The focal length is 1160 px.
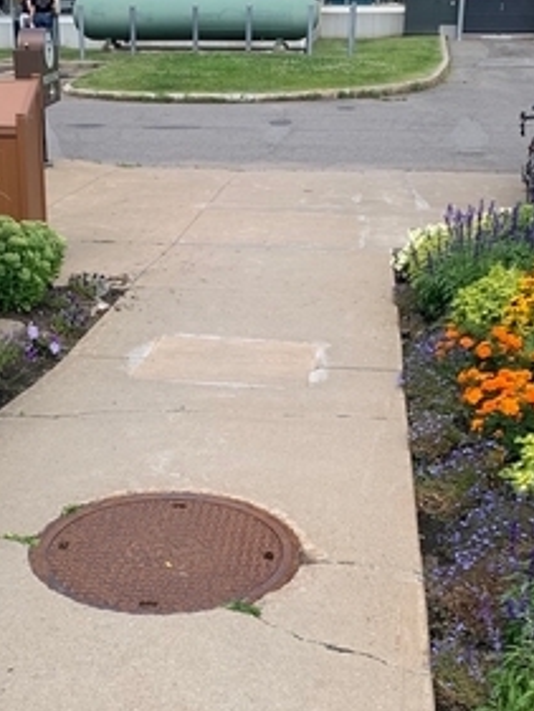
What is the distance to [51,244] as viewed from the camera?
674 centimetres

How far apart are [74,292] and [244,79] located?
1673cm

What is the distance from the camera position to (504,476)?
13.9 feet

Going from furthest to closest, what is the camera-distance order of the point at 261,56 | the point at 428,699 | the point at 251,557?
the point at 261,56 → the point at 251,557 → the point at 428,699

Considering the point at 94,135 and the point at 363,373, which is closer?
the point at 363,373

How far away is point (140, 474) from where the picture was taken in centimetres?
437

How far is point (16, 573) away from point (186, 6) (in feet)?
91.1

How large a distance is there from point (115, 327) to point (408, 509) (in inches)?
111

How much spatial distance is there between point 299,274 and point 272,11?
2266 cm

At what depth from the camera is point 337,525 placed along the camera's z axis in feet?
13.0

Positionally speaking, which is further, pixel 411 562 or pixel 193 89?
pixel 193 89

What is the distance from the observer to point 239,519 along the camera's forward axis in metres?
3.98

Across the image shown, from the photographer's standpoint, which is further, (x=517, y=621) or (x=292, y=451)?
(x=292, y=451)

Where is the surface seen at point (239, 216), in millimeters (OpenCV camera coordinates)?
(-249, -1183, 10124)

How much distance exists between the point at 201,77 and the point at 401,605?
68.8 ft

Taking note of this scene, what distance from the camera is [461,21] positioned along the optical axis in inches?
1617

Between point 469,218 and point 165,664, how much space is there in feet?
16.4

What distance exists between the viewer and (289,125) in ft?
58.1

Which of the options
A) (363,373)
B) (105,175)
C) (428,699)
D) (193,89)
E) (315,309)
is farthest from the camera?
(193,89)

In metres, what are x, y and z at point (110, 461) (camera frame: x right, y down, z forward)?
(-0.62, 0.42, 4.50)

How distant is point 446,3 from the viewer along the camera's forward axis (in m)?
41.2

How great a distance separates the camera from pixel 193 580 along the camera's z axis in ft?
11.6

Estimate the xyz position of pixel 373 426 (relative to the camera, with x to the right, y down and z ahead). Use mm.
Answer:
(453, 309, 5006)
